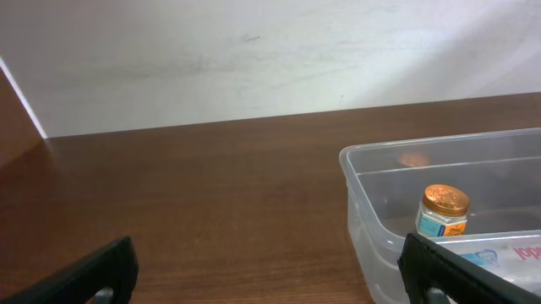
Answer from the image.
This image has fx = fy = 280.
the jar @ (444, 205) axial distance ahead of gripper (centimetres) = 14.2
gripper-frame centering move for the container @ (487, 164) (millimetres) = right: 232, down: 67
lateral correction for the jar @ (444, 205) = right
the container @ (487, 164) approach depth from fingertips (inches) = 7.3
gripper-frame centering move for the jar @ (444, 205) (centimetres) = right: 16.6, down: 8.8
